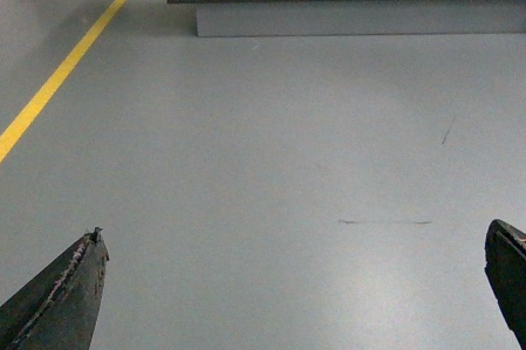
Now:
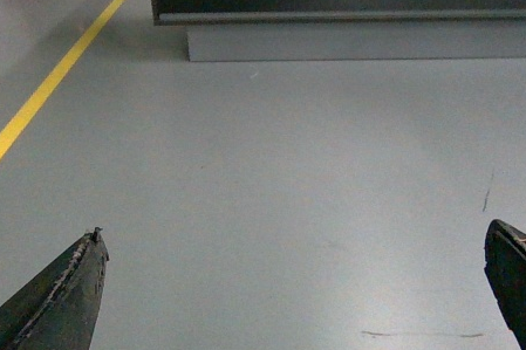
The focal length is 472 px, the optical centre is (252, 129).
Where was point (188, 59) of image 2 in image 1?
[196, 35]
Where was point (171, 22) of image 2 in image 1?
[182, 1]
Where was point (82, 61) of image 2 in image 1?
[102, 37]
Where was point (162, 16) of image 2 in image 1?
out of view
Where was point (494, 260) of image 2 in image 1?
on the gripper
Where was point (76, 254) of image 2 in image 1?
on the gripper
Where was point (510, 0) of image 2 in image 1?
out of view
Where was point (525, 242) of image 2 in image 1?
on the gripper
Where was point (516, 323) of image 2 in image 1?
on the gripper
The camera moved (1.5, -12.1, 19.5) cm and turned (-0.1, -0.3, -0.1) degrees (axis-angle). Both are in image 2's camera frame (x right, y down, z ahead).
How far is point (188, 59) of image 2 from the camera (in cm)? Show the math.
Same point in image 1: (196, 35)
Lens distortion: small
With the camera's turn undone = (196, 35) rotated by (0.1, 0.3, 0.1) degrees = (199, 34)
Parallax in y = 34 - 59 = -25 px
Pixels from centre = 34 - 129 = -95 px
Depth = (focal length * move down - pixels from centre * move ahead) / parallax = (472 * (-12.1) - (-95) * 19.5) / (-25) = (-5711.2 - (-1852.5)) / (-25) = -3858.7 / (-25) = 154.3 cm
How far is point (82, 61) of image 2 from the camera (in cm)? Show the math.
Same point in image 1: (102, 37)
Lens distortion: small
With the camera's turn undone = (102, 37) rotated by (0.1, 0.3, 0.1) degrees = (105, 36)
Parallax in y = 36 - 61 = -25 px
Pixels from centre = 36 - 129 = -93 px
Depth = (focal length * move down - pixels from centre * move ahead) / parallax = (472 * (-12.1) - (-93) * 19.5) / (-25) = (-5711.2 - (-1813.5)) / (-25) = -3897.7 / (-25) = 155.9 cm
